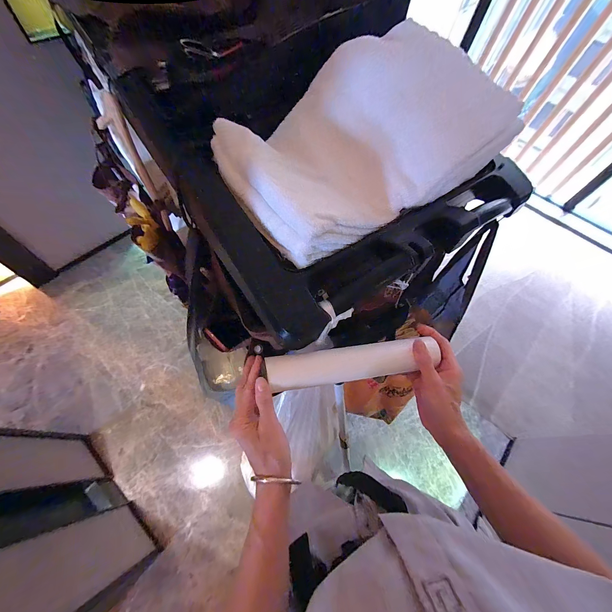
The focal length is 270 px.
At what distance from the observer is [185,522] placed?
1067 millimetres

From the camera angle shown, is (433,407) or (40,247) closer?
(433,407)

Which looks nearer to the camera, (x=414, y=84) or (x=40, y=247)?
(x=414, y=84)

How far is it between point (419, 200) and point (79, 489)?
1.404 metres

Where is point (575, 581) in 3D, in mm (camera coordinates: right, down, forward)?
(187, 192, 188)

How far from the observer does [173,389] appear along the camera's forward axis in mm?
1329

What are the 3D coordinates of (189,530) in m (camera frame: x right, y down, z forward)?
(-0.457, 0.883, 1.062)

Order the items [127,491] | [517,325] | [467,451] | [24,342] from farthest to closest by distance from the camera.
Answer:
[517,325]
[24,342]
[127,491]
[467,451]

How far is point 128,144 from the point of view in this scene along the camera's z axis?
53.7 centimetres

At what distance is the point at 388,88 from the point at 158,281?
1.525 metres

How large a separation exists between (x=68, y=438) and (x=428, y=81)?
1.603 meters

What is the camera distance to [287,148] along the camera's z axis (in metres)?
0.419

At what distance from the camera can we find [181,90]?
1.330 feet

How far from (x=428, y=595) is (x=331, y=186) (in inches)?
16.64

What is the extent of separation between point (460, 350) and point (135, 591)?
1.790 metres

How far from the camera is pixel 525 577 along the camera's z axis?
0.609 feet

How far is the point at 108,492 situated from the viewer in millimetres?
1060

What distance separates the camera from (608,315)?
1676 millimetres

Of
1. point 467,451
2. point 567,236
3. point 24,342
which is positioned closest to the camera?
point 467,451

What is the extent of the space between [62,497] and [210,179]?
117.3cm

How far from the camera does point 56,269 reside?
4.917ft

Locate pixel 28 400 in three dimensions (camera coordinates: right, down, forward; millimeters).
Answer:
(-1222, 418, 1187)

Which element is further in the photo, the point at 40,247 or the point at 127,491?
the point at 40,247
